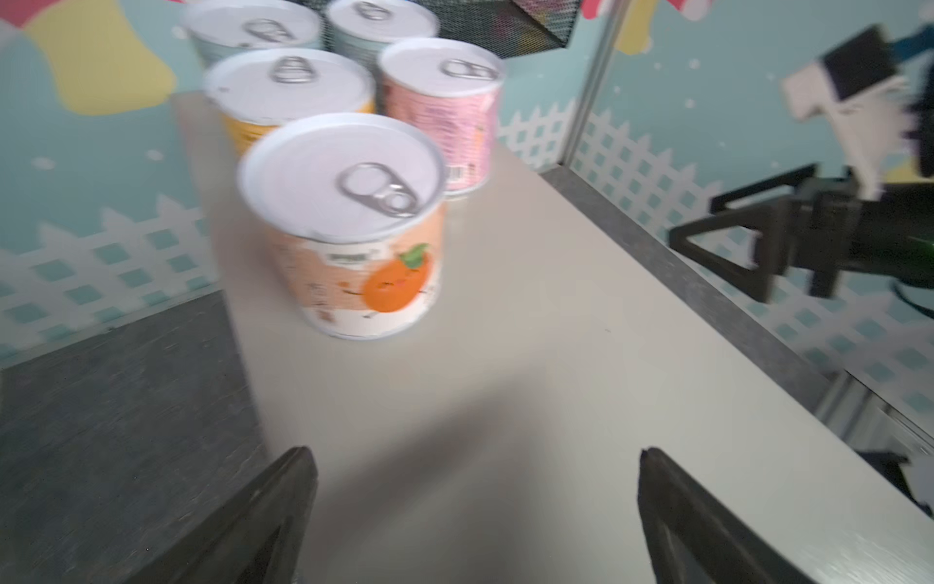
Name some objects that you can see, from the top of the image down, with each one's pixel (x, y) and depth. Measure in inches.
teal tin can: [362, 29]; 8.5 in
teal tin can: [218, 30]; 7.2 in
pink tin can: [449, 90]; 7.1 in
yellow tin can: [255, 93]; 6.0 in
orange tin can: [350, 206]; 4.6 in

